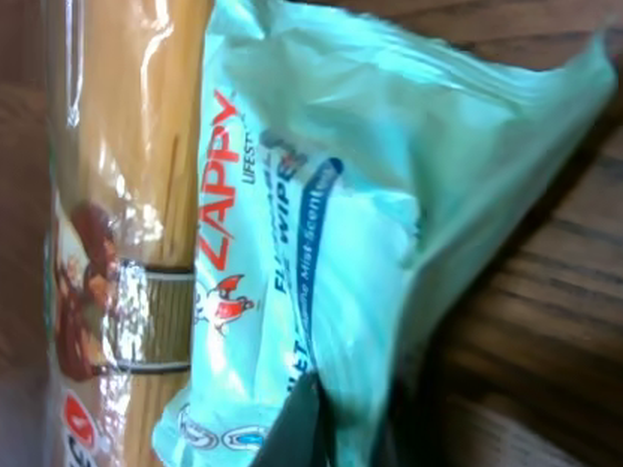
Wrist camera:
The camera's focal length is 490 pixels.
how far is it the packet seen at (x=325, y=214) to pixel (x=583, y=69)
Use cm. -> 4.8 cm
Looking at this photo, what's the depth of the packet seen at (x=325, y=214)? Use cm. -> 7.7 cm
Along the viewing direction, how far away is pixel (x=420, y=312)? Use cm. -> 7.9 cm
Given 20 cm, is pixel (x=376, y=355) nearer the camera than that? -> Yes
Assess if pixel (x=583, y=69) is at a larger distance from the camera than pixel (x=178, y=289). -> No
How much more remote from the camera is pixel (x=259, y=75) than pixel (x=611, y=75)? Use cm. -> 2.4 cm
Is pixel (x=6, y=102) more distant from the camera than 10 cm? -> Yes
